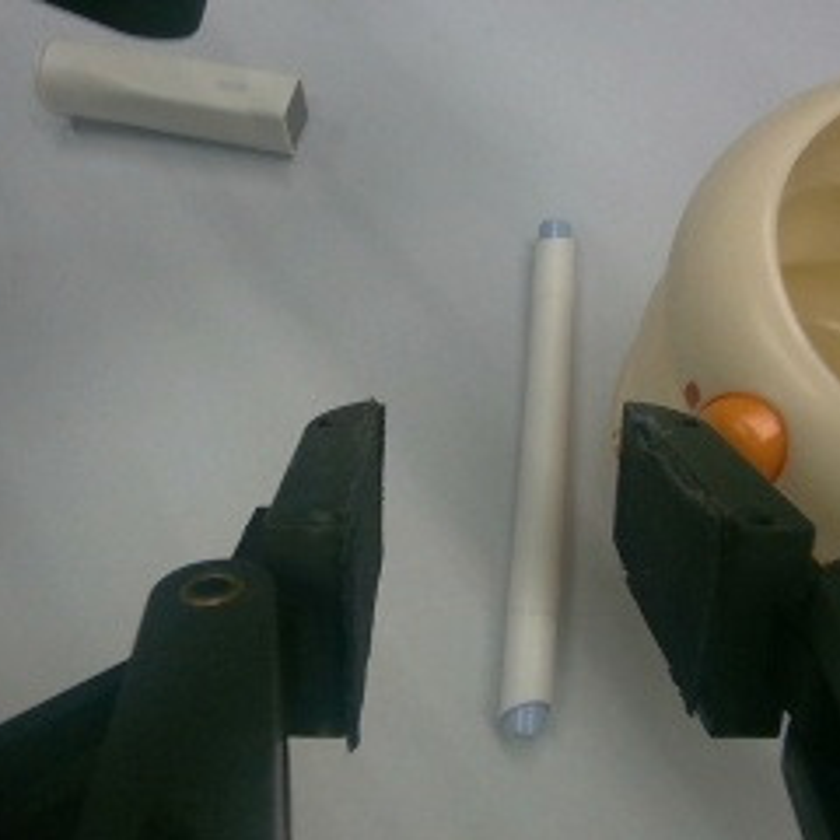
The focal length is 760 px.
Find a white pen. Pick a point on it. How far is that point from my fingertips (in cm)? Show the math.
Where the fingertips would meet: pixel (492, 476), depth: about 11.2 cm
White pen: pixel (533, 586), depth: about 19.1 cm
Forward = object depth - fingertip depth = 19.1 - 11.2 = 7.9 cm
Right of the fingertips: about 1.7 cm
Down from the fingertips: about 3.3 cm
Distance = sqrt(forward^2 + right^2 + down^2) = sqrt(7.9^2 + 1.7^2 + 3.3^2) = 8.7 cm
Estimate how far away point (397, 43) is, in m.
0.273
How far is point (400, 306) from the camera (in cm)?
23.5
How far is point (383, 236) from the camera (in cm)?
24.5
